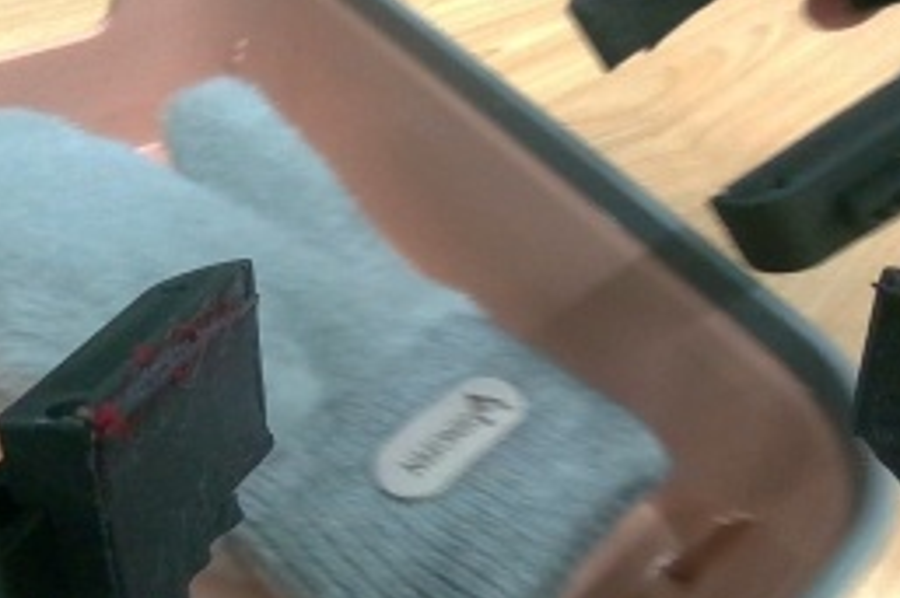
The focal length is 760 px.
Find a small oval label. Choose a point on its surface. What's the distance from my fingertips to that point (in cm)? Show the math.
Where the fingertips would meet: at (555, 334), depth ≈ 11.4 cm
Small oval label: at (457, 431), depth ≈ 15.9 cm
Forward = object depth - fingertip depth = 15.9 - 11.4 = 4.5 cm
Right of the fingertips ≈ -1.7 cm
Down from the fingertips ≈ 2.3 cm
Straight-line distance = √(forward² + right² + down²) = √(4.5² + (-1.7)² + 2.3²) = 5.3 cm
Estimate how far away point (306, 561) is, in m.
0.141
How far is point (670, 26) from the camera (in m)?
0.200
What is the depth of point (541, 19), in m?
0.414
